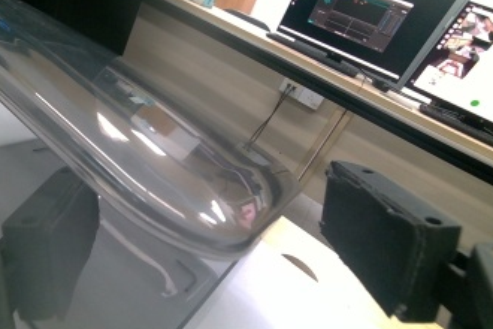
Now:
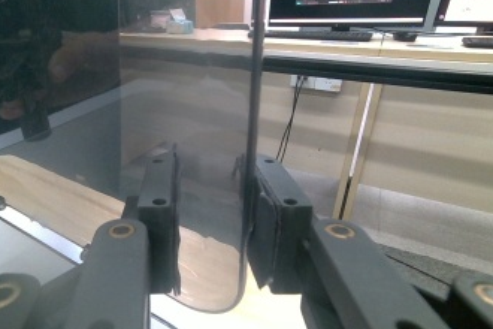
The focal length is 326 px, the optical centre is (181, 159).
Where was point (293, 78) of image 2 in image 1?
[284, 84]
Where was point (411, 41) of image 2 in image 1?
[384, 91]
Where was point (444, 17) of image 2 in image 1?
[414, 82]
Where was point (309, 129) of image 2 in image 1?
[279, 133]
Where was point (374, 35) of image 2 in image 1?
[358, 74]
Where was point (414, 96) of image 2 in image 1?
[370, 136]
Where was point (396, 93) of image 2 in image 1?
[358, 128]
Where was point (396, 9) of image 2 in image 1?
[383, 60]
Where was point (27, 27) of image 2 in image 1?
out of view
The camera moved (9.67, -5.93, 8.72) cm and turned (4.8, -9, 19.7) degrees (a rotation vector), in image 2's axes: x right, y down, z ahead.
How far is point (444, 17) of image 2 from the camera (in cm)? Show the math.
Match in image 1: (414, 82)
Lens distortion: small
Corrected for the turn = (414, 82) rotated by (-4.8, 9, -19.7) degrees = (451, 12)
Shift in x = 451 − 444 = 7 px, too small to triangulate
Depth by eye ≈ 114.8 cm
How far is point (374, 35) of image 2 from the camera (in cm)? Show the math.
Match in image 1: (358, 74)
Lens distortion: small
Corrected for the turn = (358, 74) rotated by (-4.8, 9, -19.7) degrees = (385, 28)
Shift in x = 385 − 374 = 11 px
Pixels from centre = 385 − 181 = 204 px
Depth = (focal length × move right − pixels from centre × move ahead) / shift = (326 × 9.67 − 204 × 8.72) / 11 = (3152.42 − 1778.88) / 11 = 1373.54 / 11 = 124.9 cm
